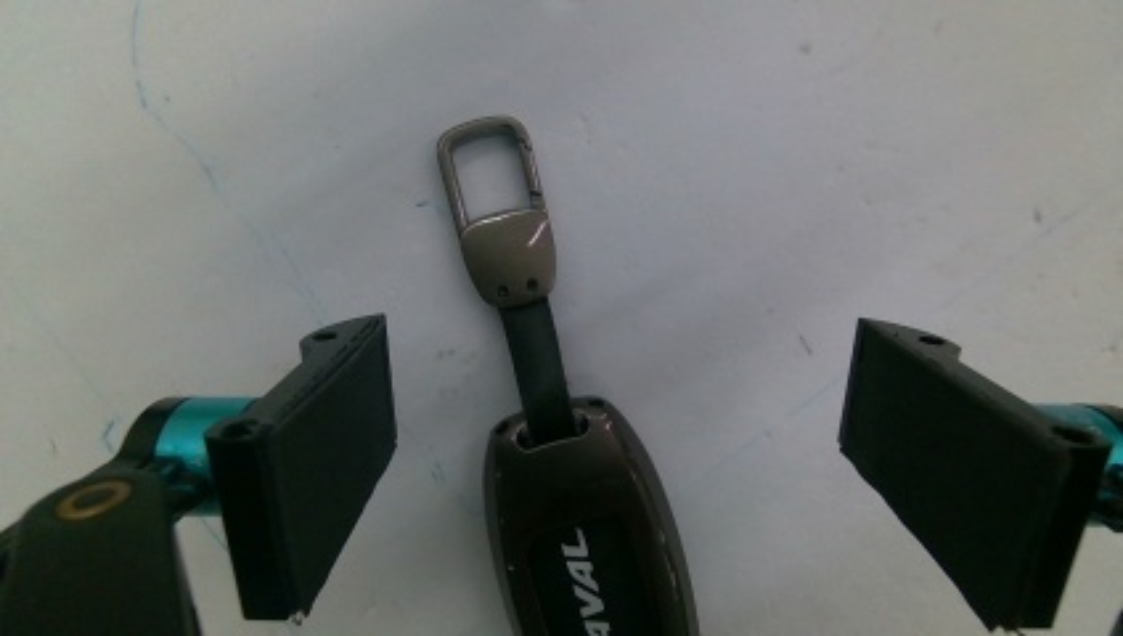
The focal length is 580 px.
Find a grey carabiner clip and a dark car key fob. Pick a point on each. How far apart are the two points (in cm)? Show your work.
Grey carabiner clip: pixel (509, 237), depth: about 12.7 cm
Dark car key fob: pixel (586, 547), depth: about 12.2 cm
Offset across the image: about 6.8 cm
Depth offset = 12.7 - 12.2 = 0.5 cm
Distance = sqrt(offset across the image^2 + depth offset^2) = sqrt(6.8^2 + 0.5^2) = 6.8 cm
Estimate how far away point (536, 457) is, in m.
0.121
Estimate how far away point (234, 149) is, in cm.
13.2
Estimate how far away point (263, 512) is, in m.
0.065
